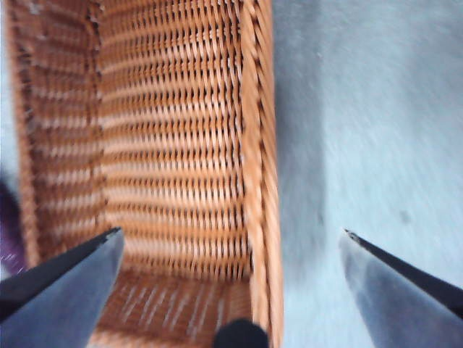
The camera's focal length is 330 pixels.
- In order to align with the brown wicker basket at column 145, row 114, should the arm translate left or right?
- I'd say left.
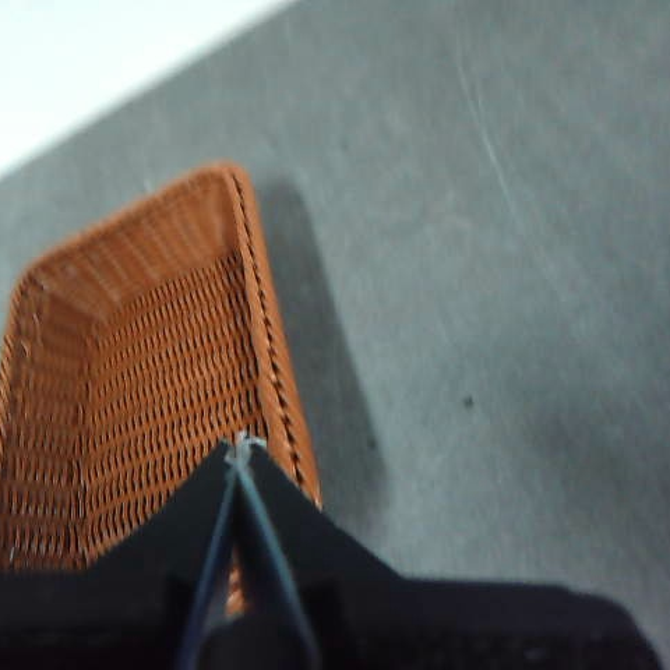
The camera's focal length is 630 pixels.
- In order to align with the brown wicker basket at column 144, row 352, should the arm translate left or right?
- I'd say left.
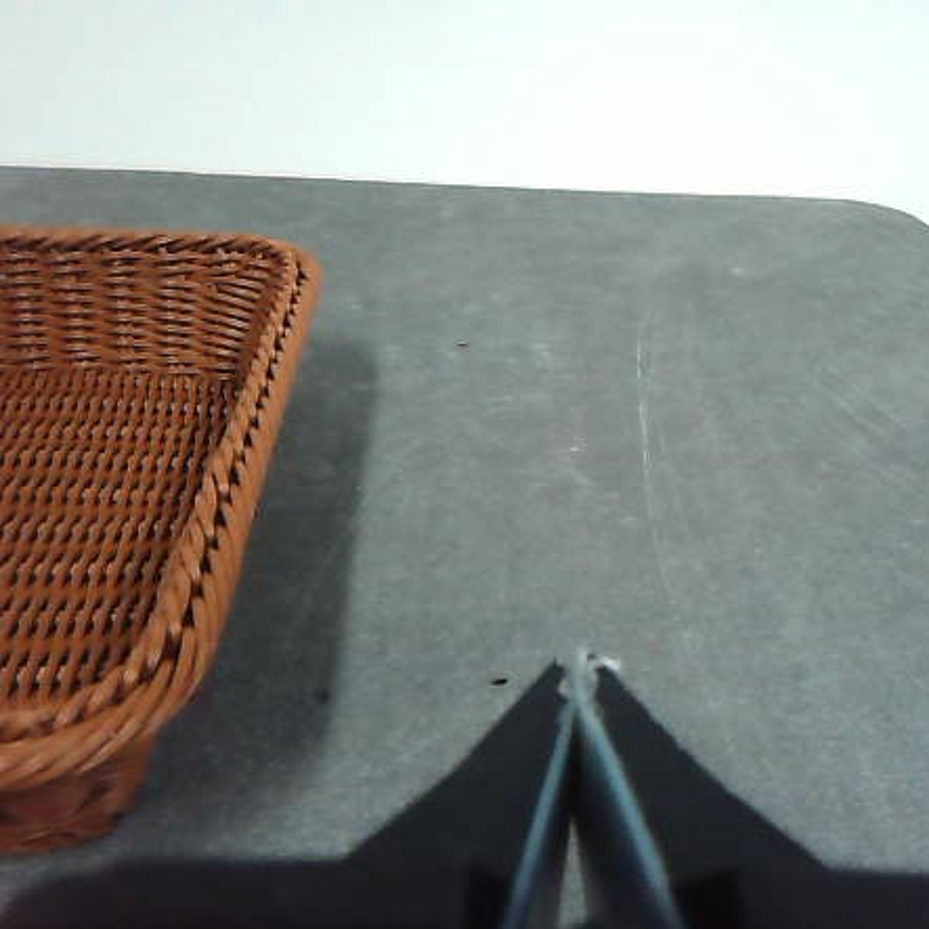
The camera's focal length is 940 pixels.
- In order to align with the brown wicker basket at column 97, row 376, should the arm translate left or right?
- I'd say left.
